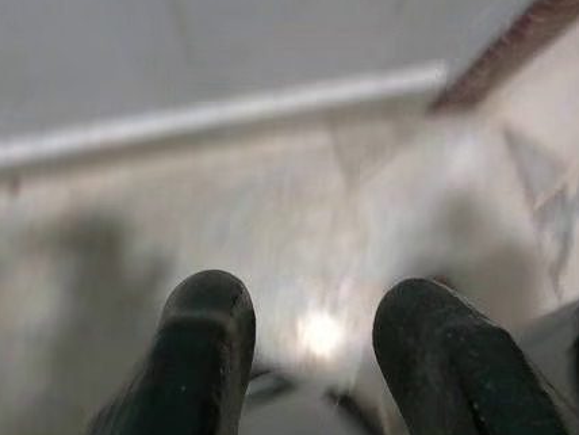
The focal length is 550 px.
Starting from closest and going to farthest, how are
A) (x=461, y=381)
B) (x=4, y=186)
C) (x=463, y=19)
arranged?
1. (x=461, y=381)
2. (x=463, y=19)
3. (x=4, y=186)

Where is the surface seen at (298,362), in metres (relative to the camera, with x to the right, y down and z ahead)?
(0.010, 0.169, 0.626)

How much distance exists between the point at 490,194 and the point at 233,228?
1.057 feet

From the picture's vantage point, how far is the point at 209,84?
1.649 ft

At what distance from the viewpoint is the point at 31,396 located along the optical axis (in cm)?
59.4

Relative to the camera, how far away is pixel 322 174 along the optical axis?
67.0 centimetres

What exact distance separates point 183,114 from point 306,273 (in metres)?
0.231

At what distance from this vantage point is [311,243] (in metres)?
0.659

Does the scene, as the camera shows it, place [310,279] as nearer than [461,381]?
No

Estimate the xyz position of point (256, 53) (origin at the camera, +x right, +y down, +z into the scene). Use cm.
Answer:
(-2.8, -13.5, 46.5)

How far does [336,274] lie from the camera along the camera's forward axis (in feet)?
2.155

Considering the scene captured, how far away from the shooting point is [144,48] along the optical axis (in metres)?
0.415

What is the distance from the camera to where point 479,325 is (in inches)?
2.98

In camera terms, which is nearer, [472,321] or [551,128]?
[472,321]

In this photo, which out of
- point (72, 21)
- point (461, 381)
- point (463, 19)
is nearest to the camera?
point (461, 381)

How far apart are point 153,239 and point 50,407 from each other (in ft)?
0.722

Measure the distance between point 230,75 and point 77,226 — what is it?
0.886 ft

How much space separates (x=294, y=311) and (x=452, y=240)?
0.701ft

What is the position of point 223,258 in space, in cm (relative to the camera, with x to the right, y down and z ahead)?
(-7.6, 4.9, 63.7)

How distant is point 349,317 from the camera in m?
0.646

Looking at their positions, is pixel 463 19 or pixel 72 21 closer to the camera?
pixel 72 21

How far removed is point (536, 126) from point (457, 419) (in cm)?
72.2

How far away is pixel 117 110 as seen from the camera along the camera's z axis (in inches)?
20.27
